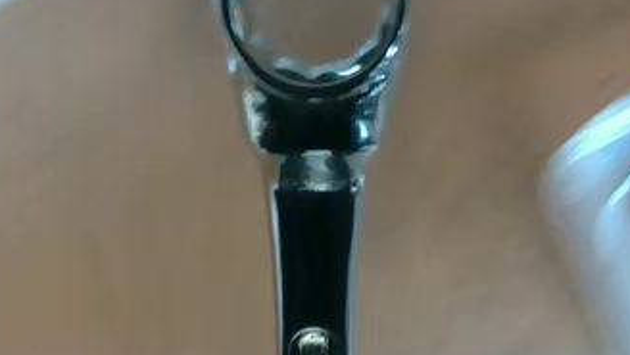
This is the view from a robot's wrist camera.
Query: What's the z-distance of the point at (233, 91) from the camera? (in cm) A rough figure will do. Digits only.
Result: 37
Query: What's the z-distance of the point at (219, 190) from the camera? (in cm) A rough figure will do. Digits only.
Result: 36
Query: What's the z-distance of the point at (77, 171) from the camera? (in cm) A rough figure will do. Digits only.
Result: 39
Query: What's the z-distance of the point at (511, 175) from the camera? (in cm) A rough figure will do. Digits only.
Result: 32
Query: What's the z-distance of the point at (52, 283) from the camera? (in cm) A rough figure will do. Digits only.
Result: 39
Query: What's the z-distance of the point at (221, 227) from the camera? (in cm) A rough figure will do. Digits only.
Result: 36
